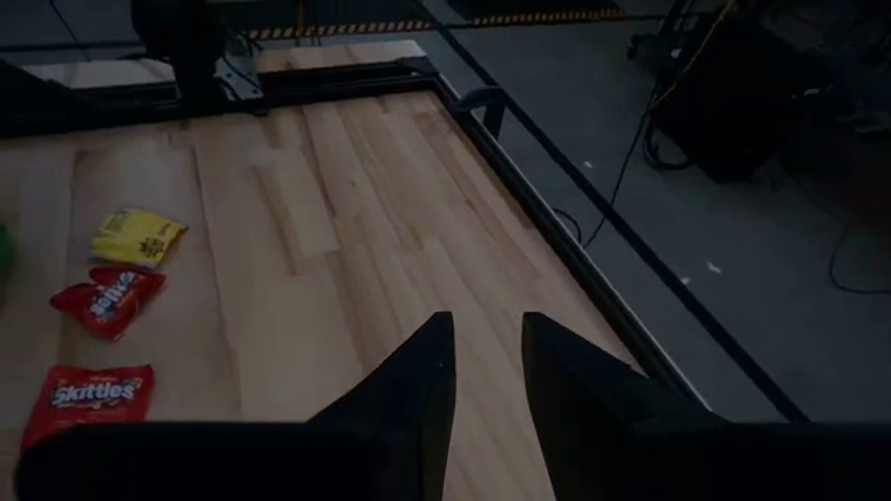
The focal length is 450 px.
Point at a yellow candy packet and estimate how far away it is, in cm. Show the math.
Pixel: (134, 238)
Edge pixels: (99, 229), (171, 244)
Apparent size = sqrt((171 - 99)^2 + (244 - 229)^2) = 74 px
Real size: about 7.5 cm
Depth = focal length * real size / apparent size = 450 * 7.5 / 74 = 45.6 cm
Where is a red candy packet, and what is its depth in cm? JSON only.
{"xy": [88, 395], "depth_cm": 37.6}
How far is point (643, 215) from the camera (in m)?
1.987
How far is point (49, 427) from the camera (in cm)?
35.8
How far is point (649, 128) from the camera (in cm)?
237.8
